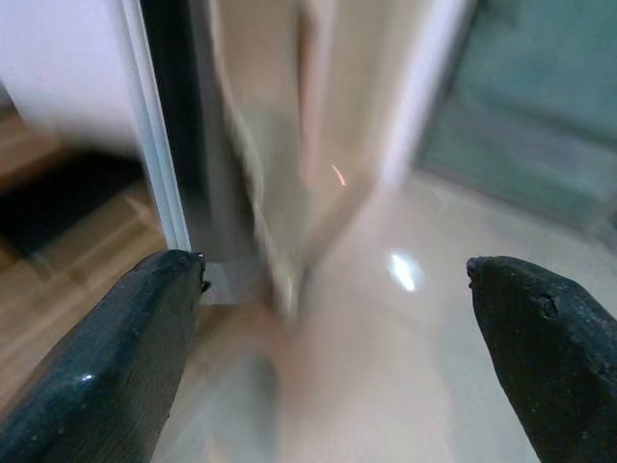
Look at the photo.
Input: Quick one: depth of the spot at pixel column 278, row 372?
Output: 84.5 cm
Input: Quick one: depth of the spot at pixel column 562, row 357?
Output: 6.6 cm
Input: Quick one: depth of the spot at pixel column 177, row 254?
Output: 8.9 cm
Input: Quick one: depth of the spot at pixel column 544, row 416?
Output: 7.1 cm
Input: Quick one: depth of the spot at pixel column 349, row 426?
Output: 80.2 cm
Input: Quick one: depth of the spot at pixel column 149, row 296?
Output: 7.0 cm
